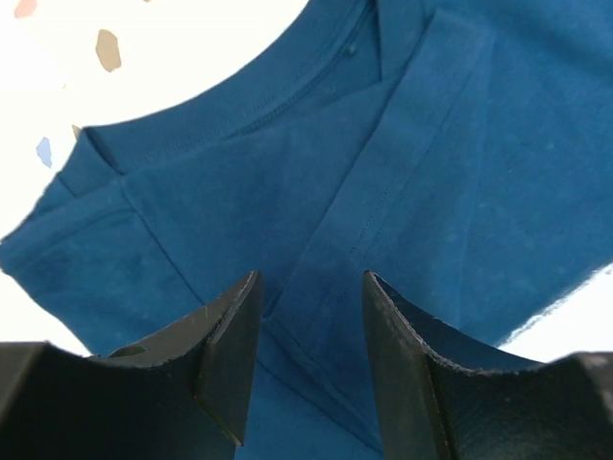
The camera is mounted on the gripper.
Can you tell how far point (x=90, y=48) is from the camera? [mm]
177 millimetres
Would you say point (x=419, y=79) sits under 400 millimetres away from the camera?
yep
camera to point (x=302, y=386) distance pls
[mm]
173 millimetres
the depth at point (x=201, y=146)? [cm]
17.4 centimetres
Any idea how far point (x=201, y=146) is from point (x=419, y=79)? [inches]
4.0 inches
